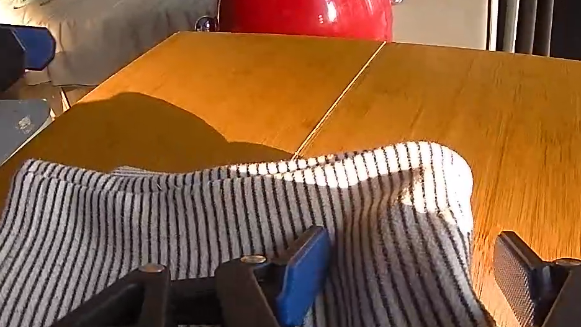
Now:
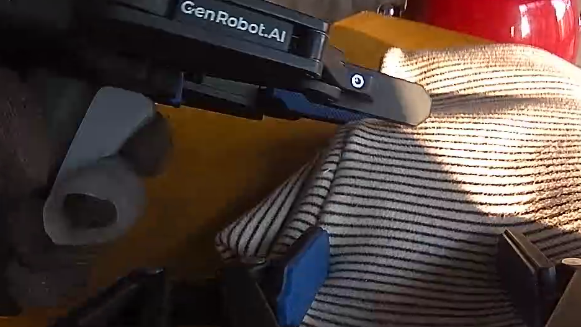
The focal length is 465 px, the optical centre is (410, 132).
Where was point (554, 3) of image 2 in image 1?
out of view
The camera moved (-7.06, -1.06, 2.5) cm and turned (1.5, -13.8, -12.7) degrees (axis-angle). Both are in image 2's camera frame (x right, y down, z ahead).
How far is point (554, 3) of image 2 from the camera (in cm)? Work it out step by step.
Same point in image 1: out of view, so can't triangulate
Depth ≈ 54.3 cm
